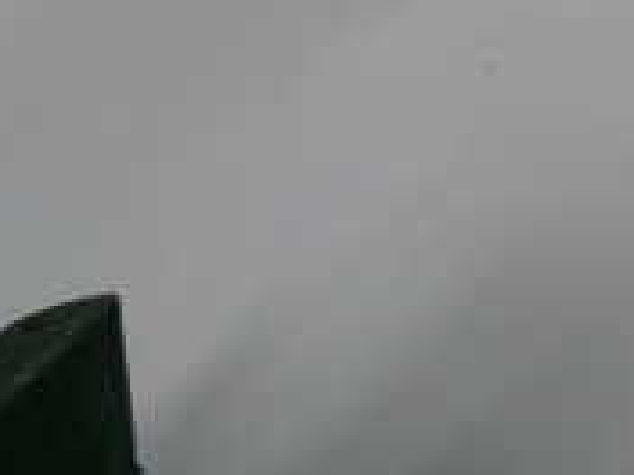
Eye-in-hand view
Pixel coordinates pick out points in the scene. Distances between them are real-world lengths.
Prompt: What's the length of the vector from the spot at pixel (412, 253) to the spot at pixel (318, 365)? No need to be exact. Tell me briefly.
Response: About 0.03 m, straight-line.

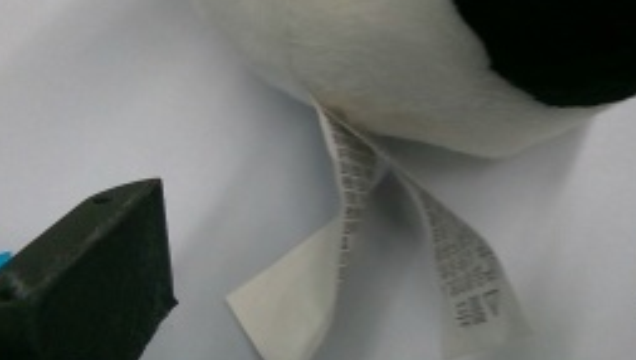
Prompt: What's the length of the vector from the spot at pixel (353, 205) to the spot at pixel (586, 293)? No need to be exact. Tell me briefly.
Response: About 0.07 m, straight-line.

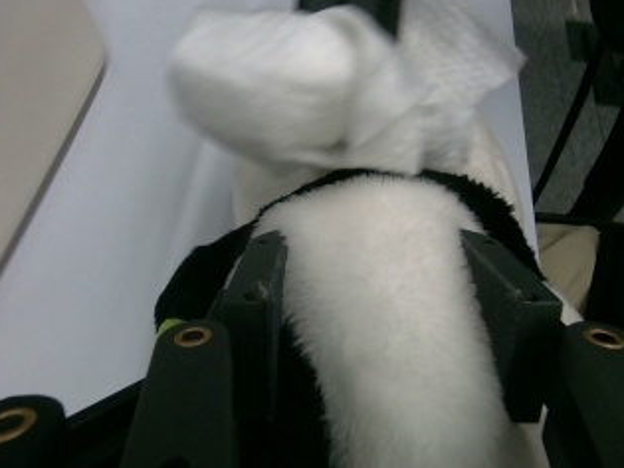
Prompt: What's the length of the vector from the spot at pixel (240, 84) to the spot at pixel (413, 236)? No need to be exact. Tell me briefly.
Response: About 0.06 m, straight-line.

